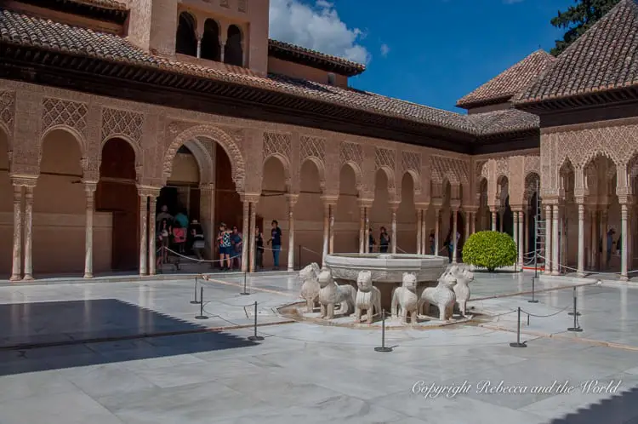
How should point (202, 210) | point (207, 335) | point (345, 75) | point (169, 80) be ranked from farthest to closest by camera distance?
point (345, 75) > point (202, 210) > point (169, 80) > point (207, 335)

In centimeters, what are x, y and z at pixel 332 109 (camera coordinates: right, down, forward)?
(41, -322, 1888)

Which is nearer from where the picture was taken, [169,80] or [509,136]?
[169,80]

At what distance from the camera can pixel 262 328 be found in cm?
857

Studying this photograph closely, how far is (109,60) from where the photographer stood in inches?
539

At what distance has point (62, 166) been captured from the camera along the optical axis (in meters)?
16.6

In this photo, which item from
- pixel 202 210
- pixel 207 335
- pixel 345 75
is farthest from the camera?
pixel 345 75

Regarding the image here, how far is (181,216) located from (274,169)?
13.0ft

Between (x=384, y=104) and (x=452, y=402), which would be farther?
(x=384, y=104)

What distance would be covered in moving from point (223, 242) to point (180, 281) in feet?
8.79

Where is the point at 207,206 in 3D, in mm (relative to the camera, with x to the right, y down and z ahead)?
(-3576, -178, 19359)

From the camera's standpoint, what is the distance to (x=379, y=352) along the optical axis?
7.02 metres

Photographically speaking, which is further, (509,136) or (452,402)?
(509,136)

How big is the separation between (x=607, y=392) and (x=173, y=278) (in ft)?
39.4

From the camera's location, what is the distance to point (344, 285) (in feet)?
30.5

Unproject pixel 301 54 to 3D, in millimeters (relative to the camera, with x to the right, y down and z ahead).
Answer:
(-634, -5736, 21844)

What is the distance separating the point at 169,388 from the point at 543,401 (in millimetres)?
3240

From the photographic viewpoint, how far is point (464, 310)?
958 centimetres

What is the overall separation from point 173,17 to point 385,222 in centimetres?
1254

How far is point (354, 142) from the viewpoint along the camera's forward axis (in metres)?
20.2

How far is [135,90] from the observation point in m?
15.2

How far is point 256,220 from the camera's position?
20.0 m

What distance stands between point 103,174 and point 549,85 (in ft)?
45.1
